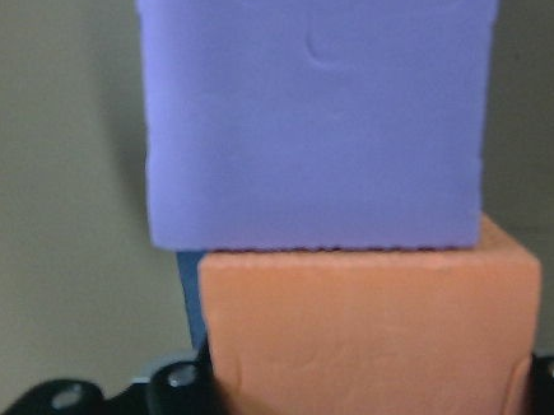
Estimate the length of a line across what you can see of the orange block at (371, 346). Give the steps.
True span ≈ 5.6 cm
Edge pixels: (210, 346), (532, 346)
Span in the image = 532 - 210 = 322 px
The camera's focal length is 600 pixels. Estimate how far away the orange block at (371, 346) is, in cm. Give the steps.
Depth = focal length * true span / span in the image = 600 * 5.6 / 322 = 10.4 cm
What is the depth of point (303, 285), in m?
0.101
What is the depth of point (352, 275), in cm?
10.1
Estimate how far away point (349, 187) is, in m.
0.101
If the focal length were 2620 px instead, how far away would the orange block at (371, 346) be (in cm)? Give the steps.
Depth = focal length * true span / span in the image = 2620 * 5.6 / 322 = 45.6 cm
